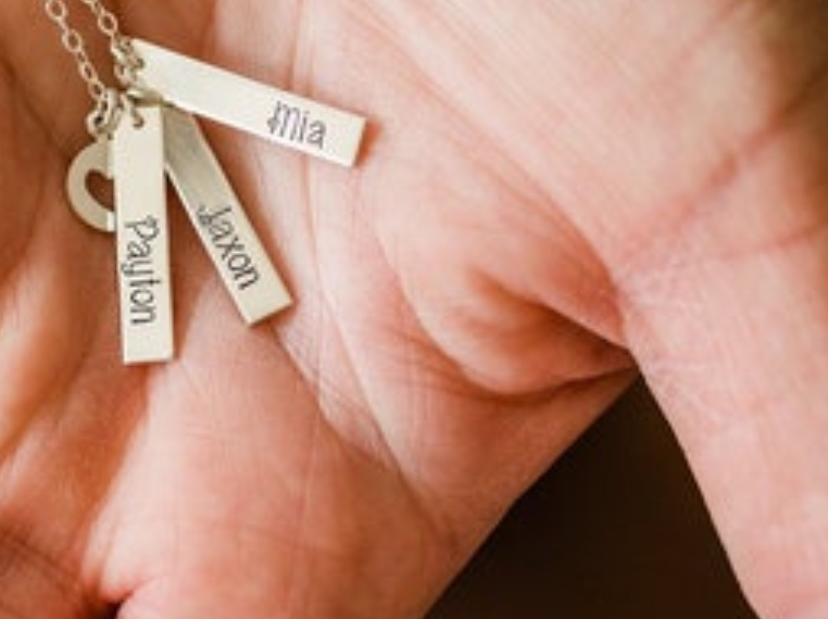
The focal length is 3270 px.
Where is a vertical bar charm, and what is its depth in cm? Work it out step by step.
Position in the image: (141, 239)
Edge pixels: (138, 109), (148, 363)
Apparent size = √((148 − 138)² + (363 − 109)²) = 254 px
Real size ≈ 2.4 cm
Distance from the camera = focal length × real size / apparent size = 3270 × 2.4 / 254 = 30.9 cm
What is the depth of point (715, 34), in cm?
28.7
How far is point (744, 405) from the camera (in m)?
0.283
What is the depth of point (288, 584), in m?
0.298
